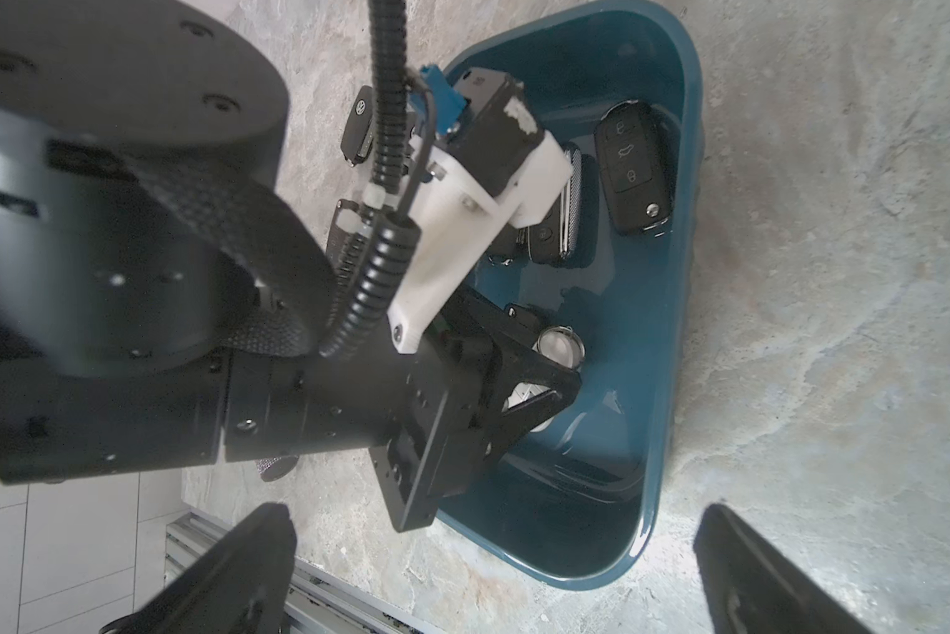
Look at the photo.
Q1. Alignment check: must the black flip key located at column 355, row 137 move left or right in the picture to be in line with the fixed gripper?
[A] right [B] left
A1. [A] right

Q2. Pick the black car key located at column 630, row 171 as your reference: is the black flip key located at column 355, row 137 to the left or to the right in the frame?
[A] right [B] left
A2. [B] left

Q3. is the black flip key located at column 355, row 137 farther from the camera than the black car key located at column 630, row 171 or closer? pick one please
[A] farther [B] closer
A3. [A] farther

